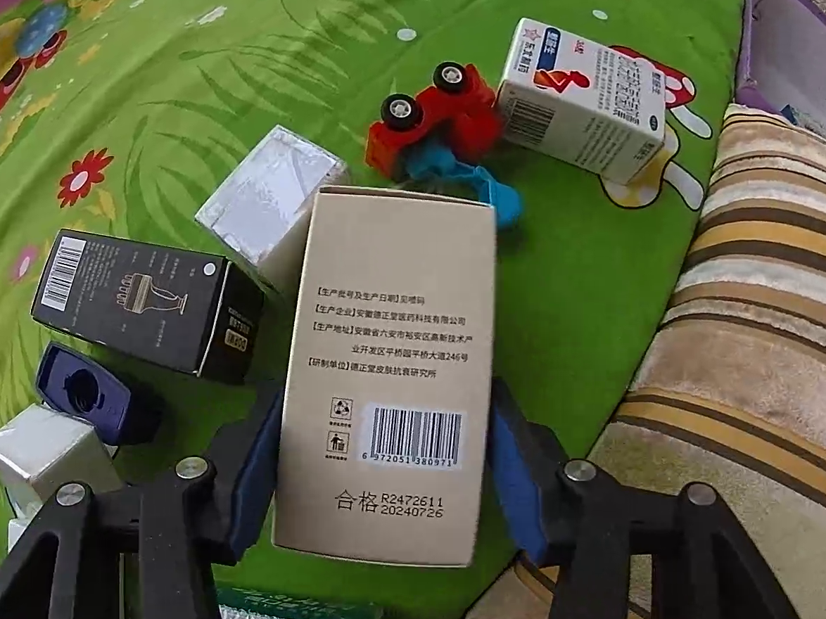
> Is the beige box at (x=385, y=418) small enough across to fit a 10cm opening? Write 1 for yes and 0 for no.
1
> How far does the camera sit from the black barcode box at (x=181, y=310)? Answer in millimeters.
124mm
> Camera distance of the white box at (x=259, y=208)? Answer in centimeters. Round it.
13cm
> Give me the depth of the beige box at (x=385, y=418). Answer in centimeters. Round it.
10cm
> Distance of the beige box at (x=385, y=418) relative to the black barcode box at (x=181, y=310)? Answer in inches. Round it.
3in
